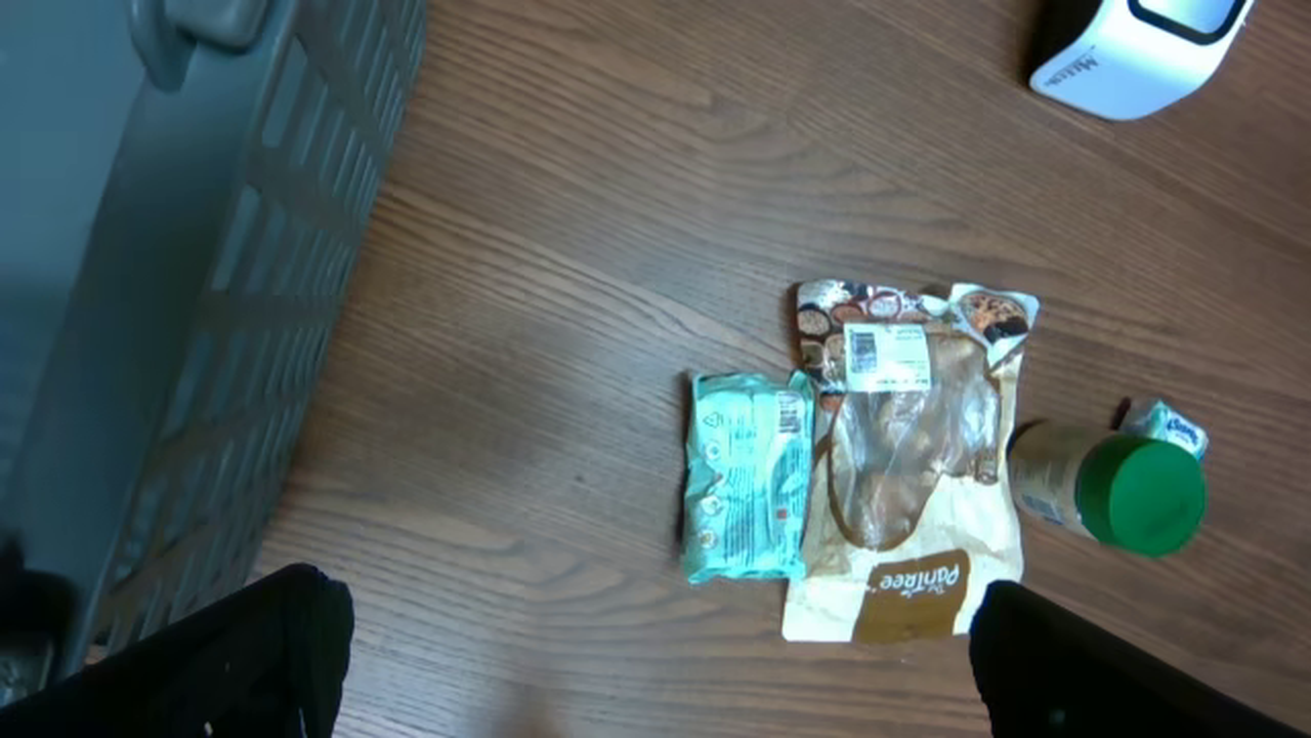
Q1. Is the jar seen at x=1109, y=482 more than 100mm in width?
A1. No.

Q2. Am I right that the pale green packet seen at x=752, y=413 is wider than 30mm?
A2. Yes.

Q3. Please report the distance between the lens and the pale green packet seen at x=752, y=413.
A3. 382mm.

